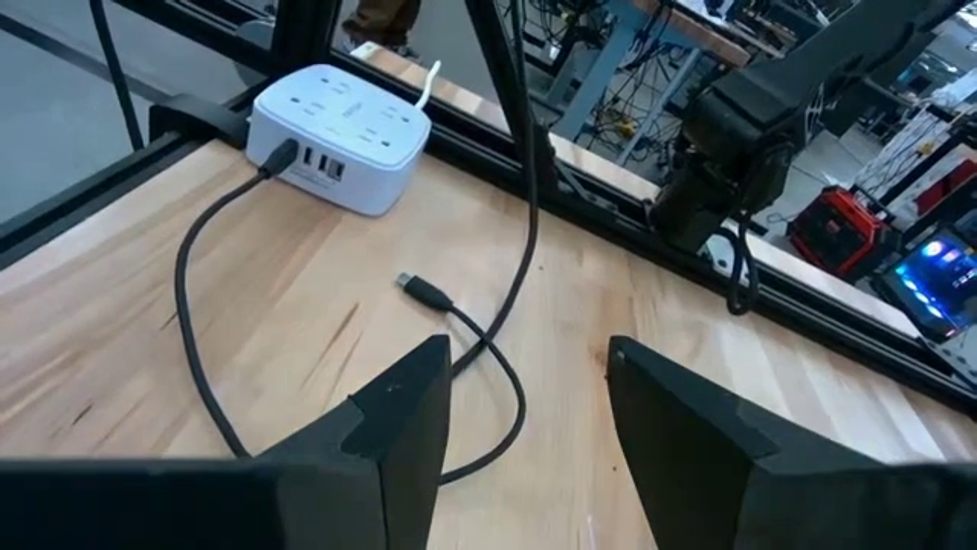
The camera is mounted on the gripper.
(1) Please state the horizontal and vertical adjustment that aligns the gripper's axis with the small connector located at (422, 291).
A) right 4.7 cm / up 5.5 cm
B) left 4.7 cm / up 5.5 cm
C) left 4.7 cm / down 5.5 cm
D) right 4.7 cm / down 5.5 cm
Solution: C) left 4.7 cm / down 5.5 cm
